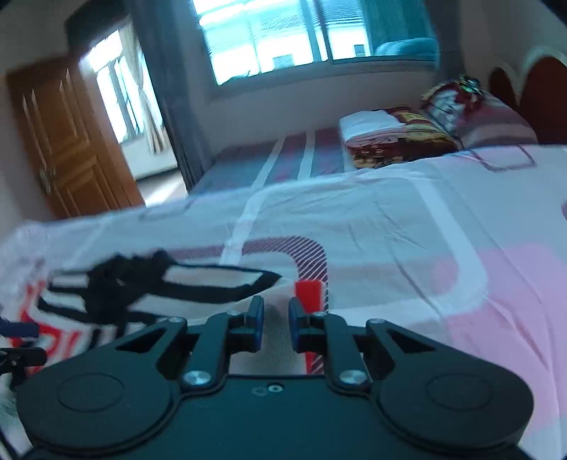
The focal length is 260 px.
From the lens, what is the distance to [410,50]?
4.585 ft

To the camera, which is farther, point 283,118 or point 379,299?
point 283,118

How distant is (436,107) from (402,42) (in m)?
0.925

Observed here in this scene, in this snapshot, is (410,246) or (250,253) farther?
(250,253)

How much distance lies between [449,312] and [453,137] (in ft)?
3.861

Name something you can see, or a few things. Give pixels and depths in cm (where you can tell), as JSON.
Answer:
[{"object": "brown wooden door", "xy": [67, 142], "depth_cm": 154.2}, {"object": "arched red headboard", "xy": [546, 92]}]

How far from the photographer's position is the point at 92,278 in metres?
0.305

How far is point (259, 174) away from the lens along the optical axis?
1277 millimetres

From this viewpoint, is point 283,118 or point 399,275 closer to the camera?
point 399,275

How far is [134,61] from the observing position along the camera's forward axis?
2628 mm

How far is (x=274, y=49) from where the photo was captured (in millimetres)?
1488

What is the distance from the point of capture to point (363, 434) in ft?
0.136

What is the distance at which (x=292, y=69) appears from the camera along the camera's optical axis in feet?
4.864

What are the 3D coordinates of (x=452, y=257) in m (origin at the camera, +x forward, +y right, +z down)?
(0.200, 0.158, 0.012)

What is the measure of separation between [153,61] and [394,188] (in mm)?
1837

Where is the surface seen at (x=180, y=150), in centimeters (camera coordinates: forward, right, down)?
(176.0, -68.9, -67.9)

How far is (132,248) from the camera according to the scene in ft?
1.146

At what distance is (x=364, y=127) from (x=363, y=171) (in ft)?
2.916
